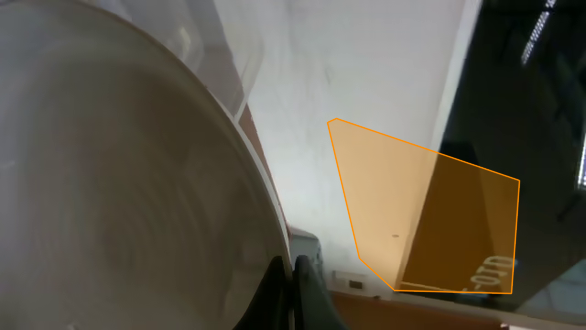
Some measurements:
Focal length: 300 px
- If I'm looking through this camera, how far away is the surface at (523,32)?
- Close to 43.1 cm.
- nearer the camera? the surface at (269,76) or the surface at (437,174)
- The surface at (269,76), it seems.
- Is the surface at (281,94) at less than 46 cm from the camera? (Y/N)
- N
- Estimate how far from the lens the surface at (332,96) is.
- 54.7 cm, roughly.
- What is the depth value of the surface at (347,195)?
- 76.6 cm, roughly.
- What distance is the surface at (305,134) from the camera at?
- About 63.5 cm.
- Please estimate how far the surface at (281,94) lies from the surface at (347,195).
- Close to 33.0 cm.
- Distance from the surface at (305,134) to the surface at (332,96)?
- Straight line: 11.6 cm.
